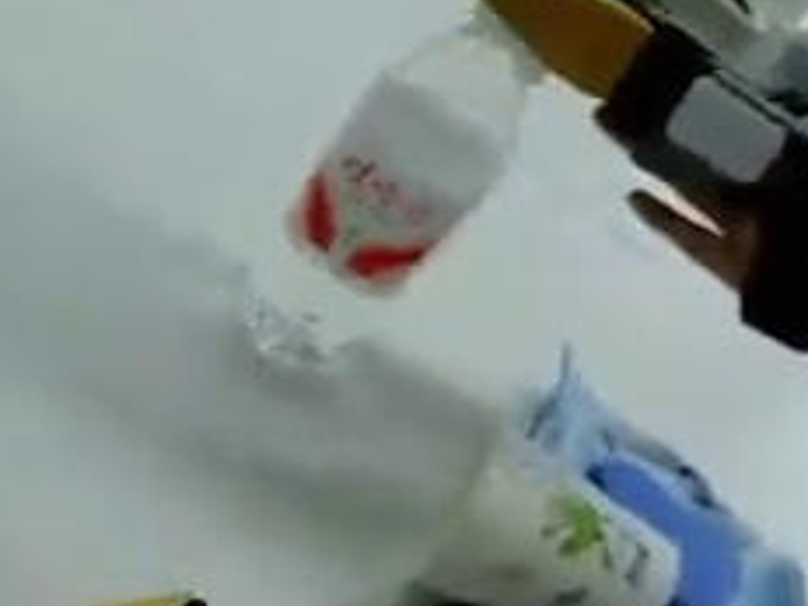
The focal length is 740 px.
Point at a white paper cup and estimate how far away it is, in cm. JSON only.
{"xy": [536, 548], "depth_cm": 23.2}
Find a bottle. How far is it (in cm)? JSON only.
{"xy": [421, 145], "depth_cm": 22.6}
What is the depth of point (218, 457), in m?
0.244
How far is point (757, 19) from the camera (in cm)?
312.8
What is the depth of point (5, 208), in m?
0.238
